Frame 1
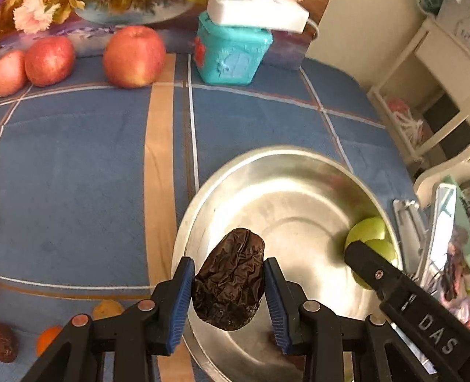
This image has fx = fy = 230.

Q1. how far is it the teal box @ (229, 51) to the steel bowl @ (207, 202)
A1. About 0.179 metres, straight-line.

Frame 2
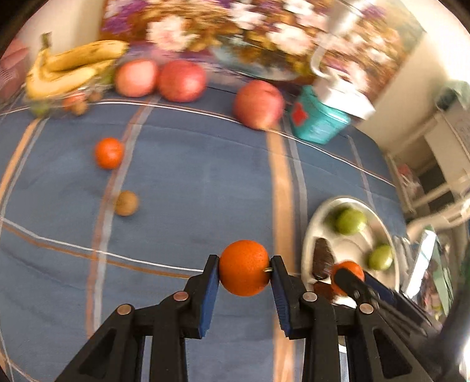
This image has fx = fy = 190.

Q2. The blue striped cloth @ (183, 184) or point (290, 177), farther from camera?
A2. Point (290, 177) is more distant.

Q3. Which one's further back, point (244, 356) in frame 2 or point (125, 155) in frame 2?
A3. Point (125, 155) in frame 2 sits farther back.

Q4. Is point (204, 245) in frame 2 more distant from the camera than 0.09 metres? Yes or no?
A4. yes

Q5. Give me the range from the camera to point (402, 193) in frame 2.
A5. It's roughly 0.423 metres from the lens.

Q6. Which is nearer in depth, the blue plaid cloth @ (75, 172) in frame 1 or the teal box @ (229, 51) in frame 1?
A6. I'd say the blue plaid cloth.

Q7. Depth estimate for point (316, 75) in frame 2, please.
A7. That's 0.291 metres.

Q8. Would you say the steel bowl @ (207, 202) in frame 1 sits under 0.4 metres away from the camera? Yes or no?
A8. yes

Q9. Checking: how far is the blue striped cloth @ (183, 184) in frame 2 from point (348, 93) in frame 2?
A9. My estimate is 0.282 metres.

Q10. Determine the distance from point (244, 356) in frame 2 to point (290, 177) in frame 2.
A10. Close to 0.235 metres.

